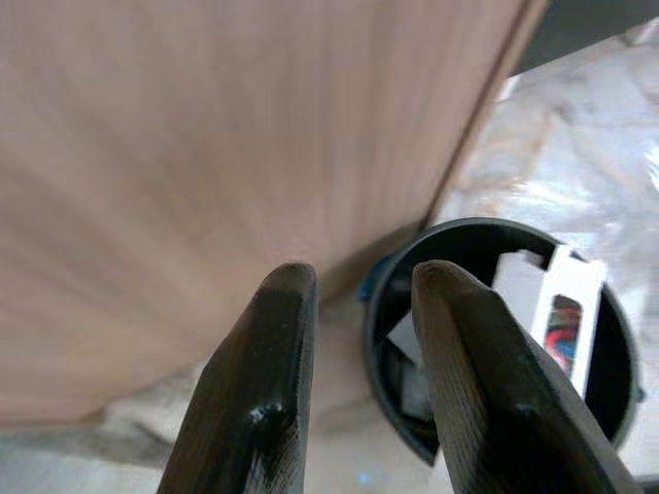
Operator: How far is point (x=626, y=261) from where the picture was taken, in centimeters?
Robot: about 80.6 cm
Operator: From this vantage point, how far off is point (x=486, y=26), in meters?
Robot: about 0.264 m
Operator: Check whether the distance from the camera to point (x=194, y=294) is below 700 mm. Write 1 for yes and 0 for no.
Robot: 1
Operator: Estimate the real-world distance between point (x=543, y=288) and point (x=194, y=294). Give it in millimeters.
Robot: about 391 mm
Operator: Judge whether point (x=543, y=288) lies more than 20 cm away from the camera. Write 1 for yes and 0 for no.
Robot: 1
